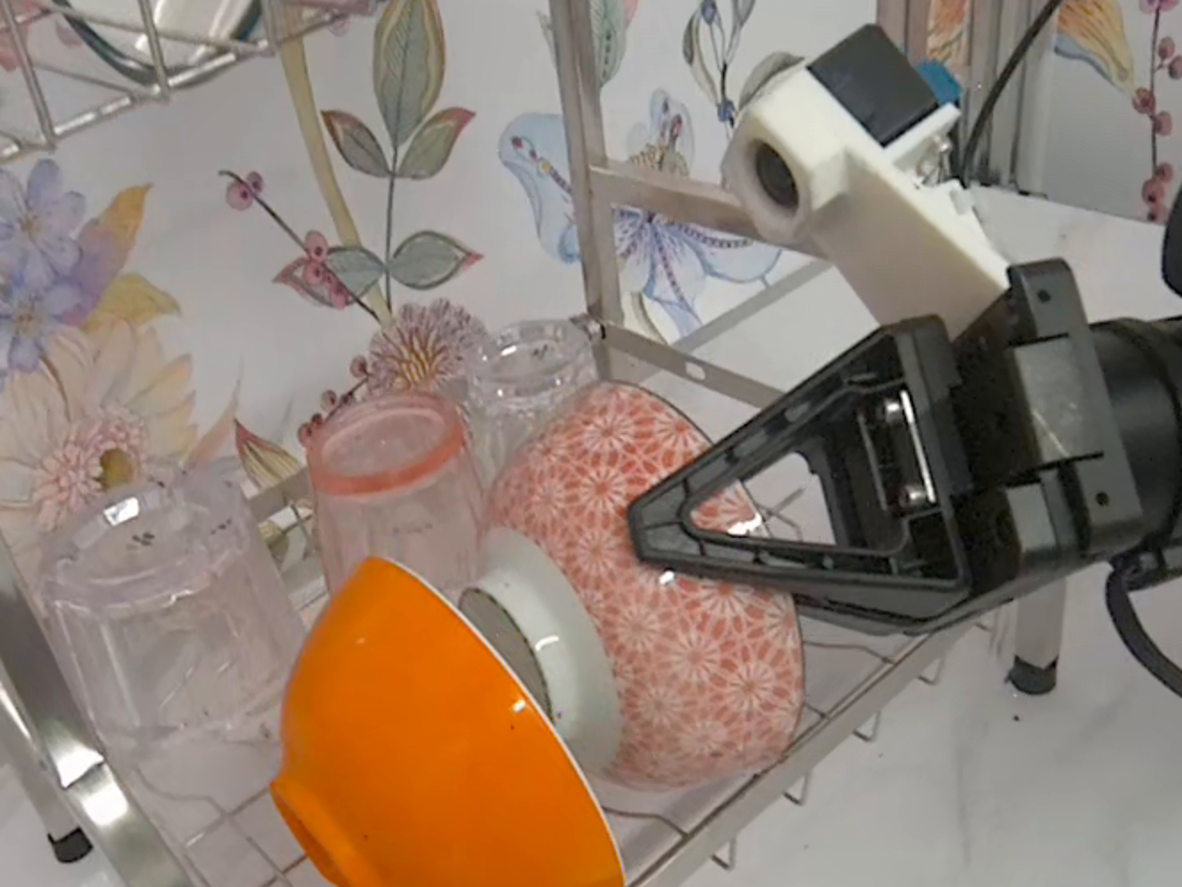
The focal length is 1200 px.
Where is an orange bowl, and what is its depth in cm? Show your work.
Position in the image: (437, 802)
Edge pixels: (313, 863), (533, 701)
Span in the image = sqrt((533 - 313)**2 + (863 - 701)**2) = 273 px
Real span ~ 6.9 cm
Depth = focal length * real span / span in the image = 1200 * 6.9 / 273 = 30.3 cm
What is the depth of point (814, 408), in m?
0.298
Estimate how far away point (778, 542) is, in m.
0.293
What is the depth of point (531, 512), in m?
0.335
